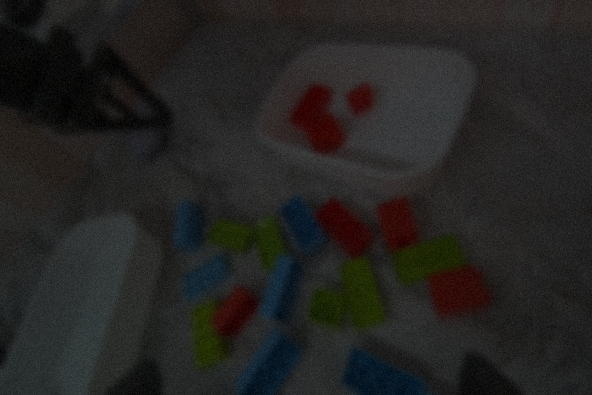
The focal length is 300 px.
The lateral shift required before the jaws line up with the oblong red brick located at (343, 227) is 0.046 m right.
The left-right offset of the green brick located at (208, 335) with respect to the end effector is 0.105 m left.
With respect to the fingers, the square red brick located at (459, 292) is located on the right.
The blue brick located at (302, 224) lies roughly 0.264 m from the fingertips.
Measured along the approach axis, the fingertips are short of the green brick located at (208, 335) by 0.180 m.
